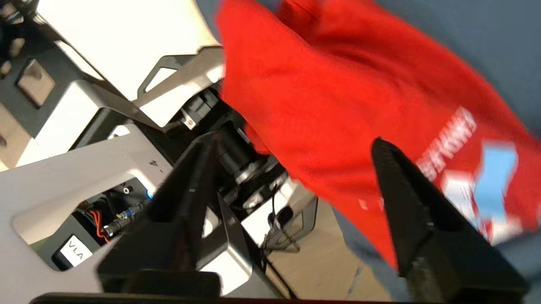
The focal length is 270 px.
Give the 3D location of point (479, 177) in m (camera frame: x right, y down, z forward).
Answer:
(0.160, 0.017, 0.206)

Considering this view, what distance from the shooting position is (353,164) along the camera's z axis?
23.7cm

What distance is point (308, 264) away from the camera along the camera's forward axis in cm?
105.7

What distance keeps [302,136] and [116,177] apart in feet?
0.773

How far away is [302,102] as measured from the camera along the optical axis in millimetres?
246

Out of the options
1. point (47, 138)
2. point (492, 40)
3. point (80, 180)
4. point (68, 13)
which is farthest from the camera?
point (68, 13)

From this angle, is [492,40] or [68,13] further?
[68,13]

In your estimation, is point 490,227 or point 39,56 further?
point 39,56

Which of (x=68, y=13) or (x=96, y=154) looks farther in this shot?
(x=68, y=13)

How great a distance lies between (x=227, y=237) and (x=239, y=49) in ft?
0.852

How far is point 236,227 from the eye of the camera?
16.74 inches

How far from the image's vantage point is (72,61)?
389mm

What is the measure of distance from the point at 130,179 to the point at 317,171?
253 millimetres

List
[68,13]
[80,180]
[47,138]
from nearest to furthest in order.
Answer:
[80,180] → [47,138] → [68,13]

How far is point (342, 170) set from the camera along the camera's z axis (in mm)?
243

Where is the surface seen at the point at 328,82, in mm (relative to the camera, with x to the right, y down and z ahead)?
(48, -61, 228)

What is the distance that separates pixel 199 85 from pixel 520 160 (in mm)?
639

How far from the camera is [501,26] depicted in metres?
0.198

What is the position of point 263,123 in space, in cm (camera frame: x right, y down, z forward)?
(-0.7, -3.2, 27.7)

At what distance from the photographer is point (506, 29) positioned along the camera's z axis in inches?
7.79

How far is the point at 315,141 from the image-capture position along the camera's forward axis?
9.75 inches

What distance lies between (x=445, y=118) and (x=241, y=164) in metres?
0.593

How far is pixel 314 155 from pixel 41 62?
0.417 metres
